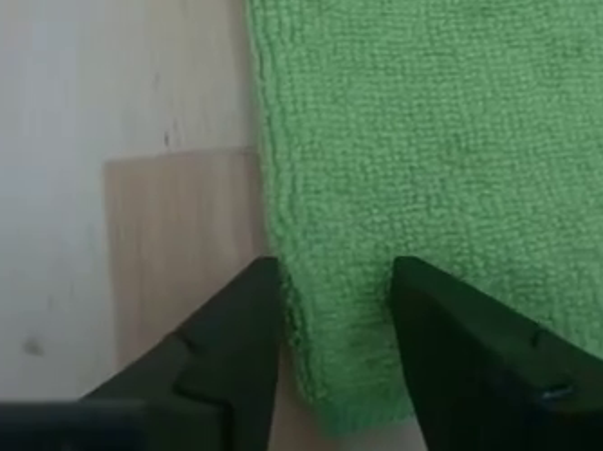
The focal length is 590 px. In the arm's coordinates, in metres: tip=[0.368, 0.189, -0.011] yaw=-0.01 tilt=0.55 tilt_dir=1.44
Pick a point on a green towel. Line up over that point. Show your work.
Green towel: pixel (553, 18)
Going straight down, the gripper lands at: (334, 275)
Gap right in the picture ≈ 0.049 m
Gap up in the picture ≈ 0.055 m
Picture right, in the arm's axes = (cos(yaw), sin(yaw)) = (cos(-0.01), sin(-0.01)) = (1.000, -0.010)
Picture up, in the arm's axes = (-sin(yaw), cos(yaw)) = (0.010, 1.000)
Move = gap right × picture right + gap up × picture up = 0.049 × (1.000, -0.010) + 0.055 × (0.010, 1.000) = (0.050, 0.055) m
New position = tip + move = (0.368, 0.189) + (0.050, 0.055) = (0.418, 0.244) m
Length of the move = √(0.050² + 0.055²) = 0.074 m
Lined up before the move (within 0.02 m)? 0.074 ≥ 0.02, so no
